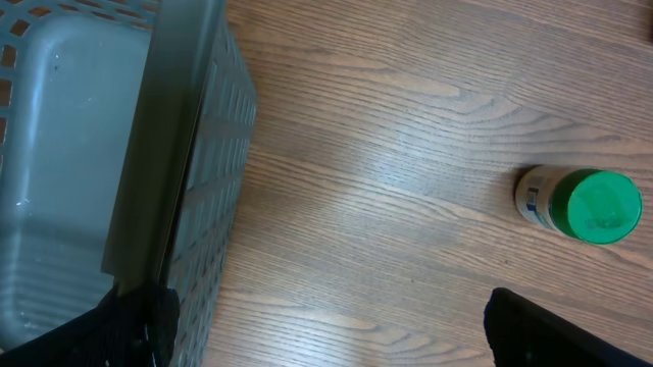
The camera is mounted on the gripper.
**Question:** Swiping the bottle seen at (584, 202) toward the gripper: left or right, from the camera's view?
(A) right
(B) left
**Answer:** B

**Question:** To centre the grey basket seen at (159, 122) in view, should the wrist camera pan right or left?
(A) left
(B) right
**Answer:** A

